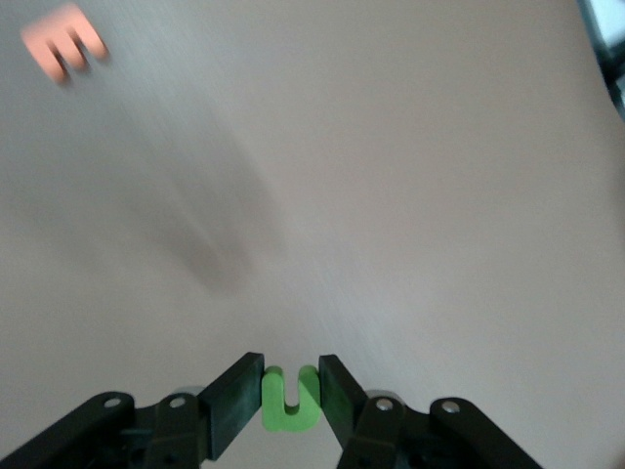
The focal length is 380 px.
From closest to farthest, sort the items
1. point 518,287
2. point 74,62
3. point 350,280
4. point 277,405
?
point 277,405
point 74,62
point 350,280
point 518,287

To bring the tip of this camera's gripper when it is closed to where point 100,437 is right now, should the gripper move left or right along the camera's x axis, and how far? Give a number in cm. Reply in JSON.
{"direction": "left", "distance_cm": 4.5}

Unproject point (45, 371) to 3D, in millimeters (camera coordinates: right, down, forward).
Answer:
(-154, 76, 214)

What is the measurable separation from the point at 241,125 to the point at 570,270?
262 millimetres

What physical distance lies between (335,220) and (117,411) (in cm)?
16.2

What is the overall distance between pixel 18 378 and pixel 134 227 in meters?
0.107

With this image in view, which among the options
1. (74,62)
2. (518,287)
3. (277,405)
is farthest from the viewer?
(518,287)

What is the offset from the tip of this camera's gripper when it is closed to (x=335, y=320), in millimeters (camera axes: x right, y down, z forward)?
(23, -8, 85)

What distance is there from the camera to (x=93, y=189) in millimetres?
204

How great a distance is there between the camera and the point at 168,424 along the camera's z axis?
0.098 metres

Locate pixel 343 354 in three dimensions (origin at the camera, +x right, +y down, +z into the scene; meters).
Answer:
(0.019, 0.078, 0.254)

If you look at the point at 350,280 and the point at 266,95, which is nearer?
the point at 266,95

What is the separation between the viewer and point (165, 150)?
21.0 centimetres

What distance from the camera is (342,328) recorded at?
0.823 feet

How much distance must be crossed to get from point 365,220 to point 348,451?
169 mm

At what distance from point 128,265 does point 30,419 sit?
0.347ft

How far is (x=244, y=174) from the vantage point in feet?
0.726

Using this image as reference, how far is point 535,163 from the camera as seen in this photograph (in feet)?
0.868

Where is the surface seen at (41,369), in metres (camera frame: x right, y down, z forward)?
(-0.156, 0.075, 0.213)

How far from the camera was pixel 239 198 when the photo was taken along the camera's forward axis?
0.732 ft

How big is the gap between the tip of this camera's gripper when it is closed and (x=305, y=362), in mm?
87

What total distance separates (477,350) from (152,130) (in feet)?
0.860

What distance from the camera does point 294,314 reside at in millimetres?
242

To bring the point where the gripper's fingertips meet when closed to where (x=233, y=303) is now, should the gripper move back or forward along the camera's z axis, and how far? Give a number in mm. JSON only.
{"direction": "forward", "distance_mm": 68}

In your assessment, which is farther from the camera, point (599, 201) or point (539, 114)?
point (599, 201)

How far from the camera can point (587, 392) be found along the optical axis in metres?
0.310
